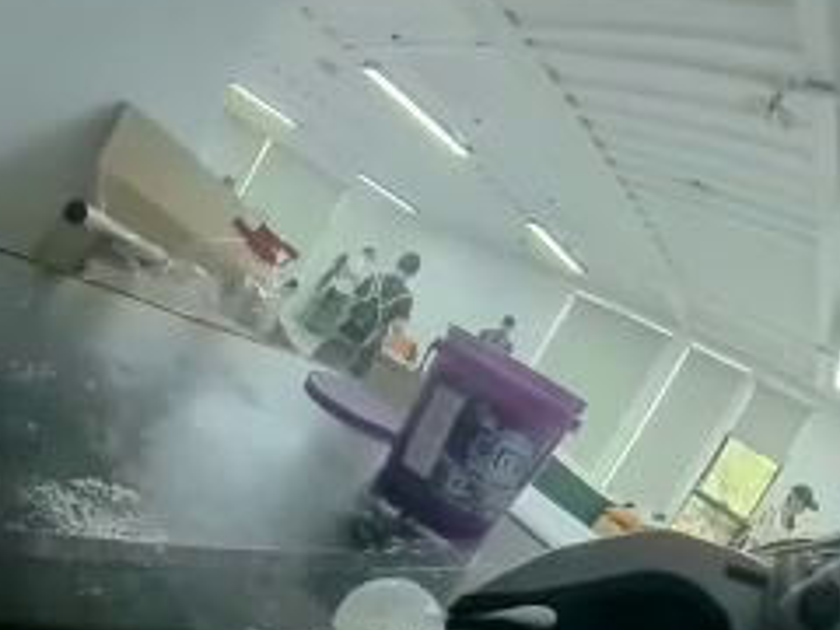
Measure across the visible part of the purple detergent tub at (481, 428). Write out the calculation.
Actual span ≈ 13.3 cm
Edge pixels: (411, 407), (532, 479)
Span in pixels = √((532 − 411)² + (479 − 407)²) = 141 px
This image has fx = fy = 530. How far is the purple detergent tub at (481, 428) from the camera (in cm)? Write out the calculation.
Depth = focal length × actual span / span in pixels = 530 × 13.3 / 141 = 50.0 cm
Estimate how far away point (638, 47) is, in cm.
213.3
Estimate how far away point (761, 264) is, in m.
3.34
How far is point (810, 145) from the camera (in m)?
1.95
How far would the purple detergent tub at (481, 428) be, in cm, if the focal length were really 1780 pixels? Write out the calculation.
Depth = focal length × actual span / span in pixels = 1780 × 13.3 / 141 = 167.9 cm
